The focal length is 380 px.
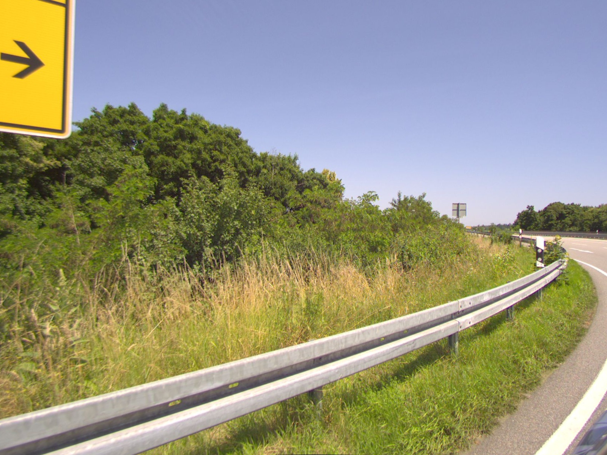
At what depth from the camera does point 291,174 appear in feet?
138

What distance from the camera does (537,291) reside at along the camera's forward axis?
6.89 meters

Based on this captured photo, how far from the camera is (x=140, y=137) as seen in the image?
3142 cm

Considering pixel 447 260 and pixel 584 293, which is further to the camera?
pixel 447 260

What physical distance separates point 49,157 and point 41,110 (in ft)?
136

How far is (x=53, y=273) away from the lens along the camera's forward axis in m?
5.27

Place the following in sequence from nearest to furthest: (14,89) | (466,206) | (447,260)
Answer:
(14,89) → (447,260) → (466,206)

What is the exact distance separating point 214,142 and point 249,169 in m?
3.75

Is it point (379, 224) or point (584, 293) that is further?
point (379, 224)

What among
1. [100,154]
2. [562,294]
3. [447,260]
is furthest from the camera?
[100,154]

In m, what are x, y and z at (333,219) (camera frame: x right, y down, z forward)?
(0.80, -0.21, 10.00)

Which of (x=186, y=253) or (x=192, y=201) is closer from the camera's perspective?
(x=186, y=253)

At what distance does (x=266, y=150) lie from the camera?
41.4 meters

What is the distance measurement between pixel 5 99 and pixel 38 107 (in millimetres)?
211

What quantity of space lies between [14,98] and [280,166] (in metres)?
38.8

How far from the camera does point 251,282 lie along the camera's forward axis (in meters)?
7.42

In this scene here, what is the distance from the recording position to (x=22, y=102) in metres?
3.01

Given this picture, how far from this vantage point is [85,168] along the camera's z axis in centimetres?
2005

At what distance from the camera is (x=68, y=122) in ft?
10.6

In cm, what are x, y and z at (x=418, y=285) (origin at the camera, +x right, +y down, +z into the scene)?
(251, 121, 814)

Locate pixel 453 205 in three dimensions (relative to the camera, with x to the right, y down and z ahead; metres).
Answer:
(20.34, -2.92, 50.46)

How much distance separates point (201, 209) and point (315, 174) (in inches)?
1382

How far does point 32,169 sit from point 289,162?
25.0 m
